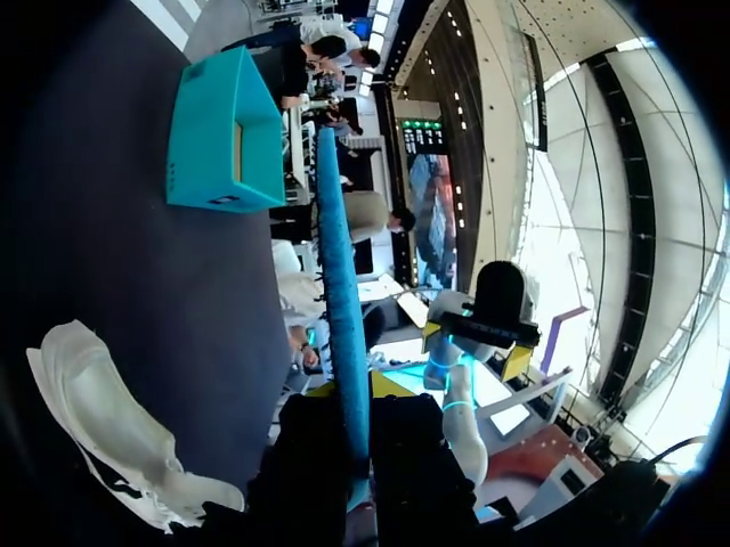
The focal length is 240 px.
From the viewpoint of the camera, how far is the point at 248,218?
687 millimetres

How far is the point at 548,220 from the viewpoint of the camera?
3.81m

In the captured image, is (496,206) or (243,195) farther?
(496,206)

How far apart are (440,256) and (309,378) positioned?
5115mm

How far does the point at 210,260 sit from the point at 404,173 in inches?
273.10

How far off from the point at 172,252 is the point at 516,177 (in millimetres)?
5884

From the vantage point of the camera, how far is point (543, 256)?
158.09 inches

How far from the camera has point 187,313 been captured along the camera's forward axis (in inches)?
13.64

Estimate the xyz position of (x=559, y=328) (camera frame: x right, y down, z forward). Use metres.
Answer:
(1.754, 0.441, 1.588)

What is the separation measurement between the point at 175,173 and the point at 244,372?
0.49 m

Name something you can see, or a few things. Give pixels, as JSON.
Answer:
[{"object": "shoe", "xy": [104, 421]}, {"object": "insole", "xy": [341, 296]}]

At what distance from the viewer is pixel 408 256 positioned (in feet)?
22.65

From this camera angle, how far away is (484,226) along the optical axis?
5.22 m

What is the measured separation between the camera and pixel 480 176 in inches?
202.45

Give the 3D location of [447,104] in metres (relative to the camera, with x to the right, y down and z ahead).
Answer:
(2.485, -5.125, 5.365)

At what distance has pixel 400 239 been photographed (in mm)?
6867

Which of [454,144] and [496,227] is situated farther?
[454,144]

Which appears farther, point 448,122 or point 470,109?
point 448,122
